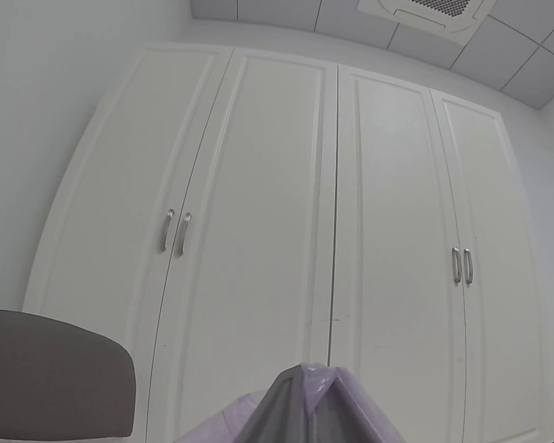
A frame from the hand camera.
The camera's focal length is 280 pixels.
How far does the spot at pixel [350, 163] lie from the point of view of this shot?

79.2 cm

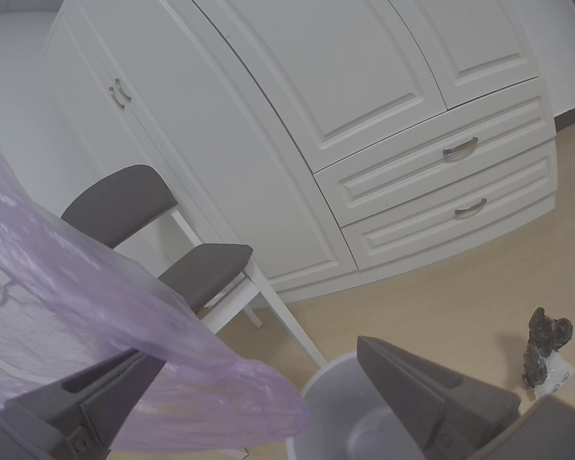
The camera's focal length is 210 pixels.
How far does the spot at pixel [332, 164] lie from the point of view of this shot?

54.5 cm

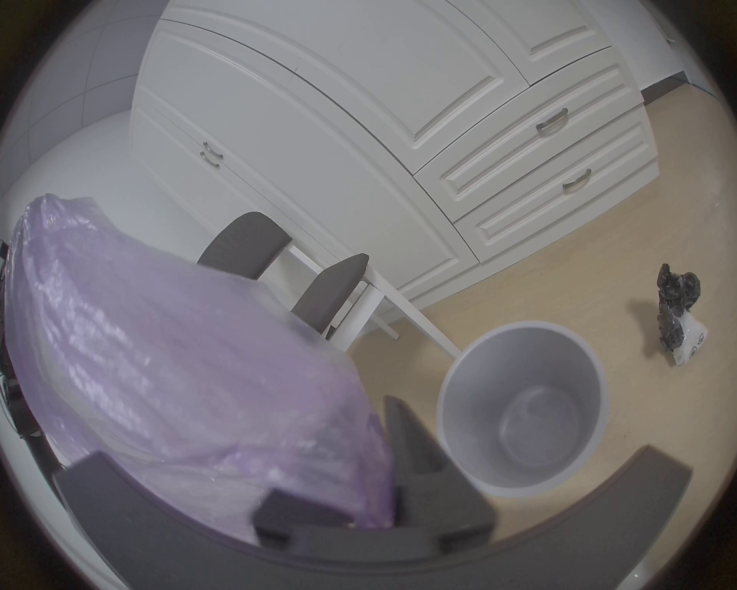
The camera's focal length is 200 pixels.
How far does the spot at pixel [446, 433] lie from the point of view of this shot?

23.8 cm

